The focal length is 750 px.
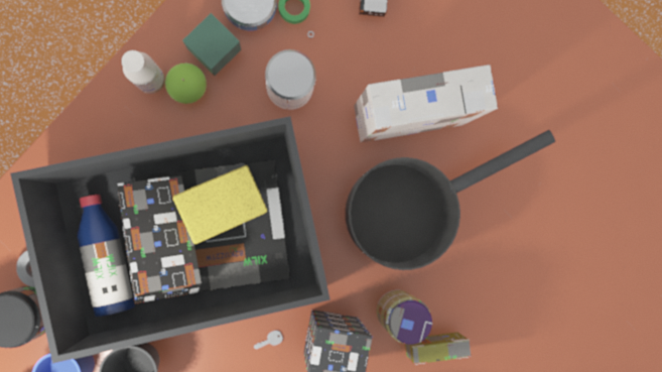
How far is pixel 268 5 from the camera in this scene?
3.855ft

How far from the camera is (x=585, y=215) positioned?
4.051 ft

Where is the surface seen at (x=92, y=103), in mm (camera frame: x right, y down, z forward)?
(-373, -129, 1186)

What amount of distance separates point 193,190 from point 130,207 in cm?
9.8

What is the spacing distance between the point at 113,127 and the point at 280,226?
0.998 feet

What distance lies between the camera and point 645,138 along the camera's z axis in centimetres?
124.6

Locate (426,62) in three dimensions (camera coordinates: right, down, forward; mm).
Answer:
(157, -203, 1225)

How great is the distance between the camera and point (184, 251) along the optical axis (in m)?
1.077

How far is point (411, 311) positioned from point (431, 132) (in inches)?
12.19

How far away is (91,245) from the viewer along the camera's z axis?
1.118 metres

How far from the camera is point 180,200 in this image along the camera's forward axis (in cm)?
105.9

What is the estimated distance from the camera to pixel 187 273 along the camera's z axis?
3.501 ft

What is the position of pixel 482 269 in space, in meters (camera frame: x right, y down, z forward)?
(0.249, 0.138, 1.219)

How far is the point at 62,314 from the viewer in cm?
106.5

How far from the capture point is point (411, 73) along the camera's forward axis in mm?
1223
